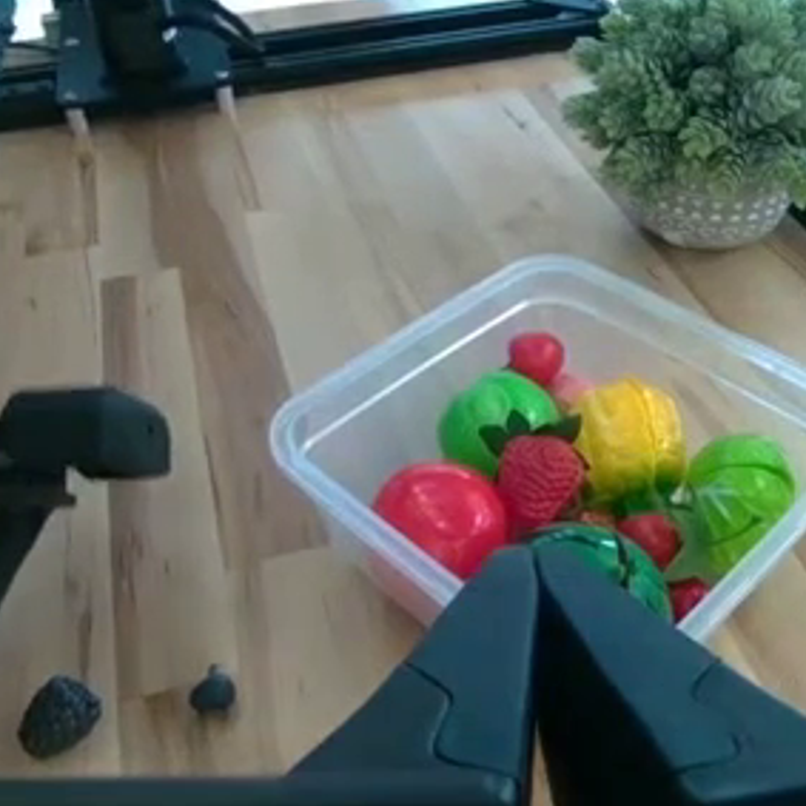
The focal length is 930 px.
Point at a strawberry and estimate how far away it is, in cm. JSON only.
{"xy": [539, 479], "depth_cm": 34.8}
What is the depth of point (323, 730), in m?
0.32
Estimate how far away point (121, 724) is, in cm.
32.6
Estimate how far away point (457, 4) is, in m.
0.80
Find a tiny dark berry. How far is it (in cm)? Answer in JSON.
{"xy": [58, 721], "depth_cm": 31.4}
